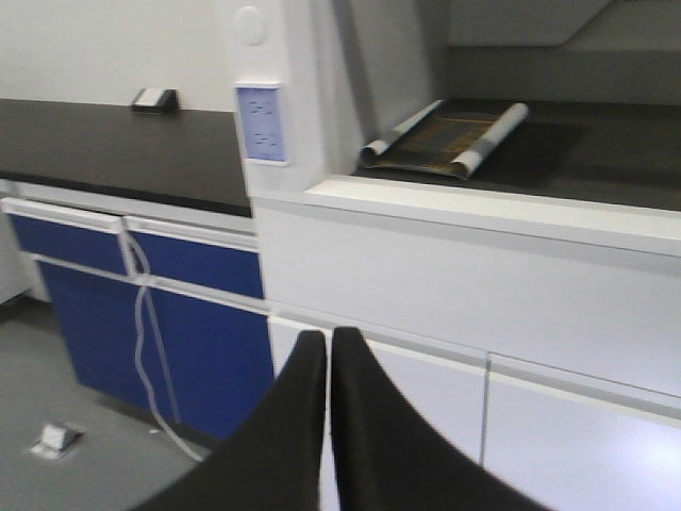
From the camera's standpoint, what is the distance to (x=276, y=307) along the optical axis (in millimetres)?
903

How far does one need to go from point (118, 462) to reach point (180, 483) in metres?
1.533

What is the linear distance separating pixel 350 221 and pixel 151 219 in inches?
21.89

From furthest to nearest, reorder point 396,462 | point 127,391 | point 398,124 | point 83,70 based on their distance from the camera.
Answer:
point 83,70 > point 127,391 > point 398,124 > point 396,462

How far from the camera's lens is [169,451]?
140.5 centimetres

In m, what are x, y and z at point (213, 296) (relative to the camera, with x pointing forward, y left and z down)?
(1.161, 0.252, 0.142)

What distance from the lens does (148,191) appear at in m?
1.073

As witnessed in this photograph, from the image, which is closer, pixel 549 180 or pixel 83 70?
pixel 549 180

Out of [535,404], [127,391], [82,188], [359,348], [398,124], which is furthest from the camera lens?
[127,391]

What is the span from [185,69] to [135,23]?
20.7cm

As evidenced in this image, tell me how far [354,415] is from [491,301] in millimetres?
669

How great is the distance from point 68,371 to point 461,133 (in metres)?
1.462

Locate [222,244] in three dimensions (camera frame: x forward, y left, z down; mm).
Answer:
(1071, 213, 25)

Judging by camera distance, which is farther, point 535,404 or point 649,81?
point 649,81

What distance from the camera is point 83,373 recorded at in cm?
154.9

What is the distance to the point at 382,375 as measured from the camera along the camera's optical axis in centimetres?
9.5

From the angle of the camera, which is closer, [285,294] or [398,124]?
[285,294]

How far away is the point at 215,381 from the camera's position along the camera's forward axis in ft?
4.242

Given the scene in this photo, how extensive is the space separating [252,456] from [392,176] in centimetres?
78.3

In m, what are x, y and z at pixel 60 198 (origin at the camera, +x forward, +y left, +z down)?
(1.215, 0.613, -0.078)

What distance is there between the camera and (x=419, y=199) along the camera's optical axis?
70.3 centimetres

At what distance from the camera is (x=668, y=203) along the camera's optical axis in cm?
68.1

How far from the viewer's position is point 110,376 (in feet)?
4.902
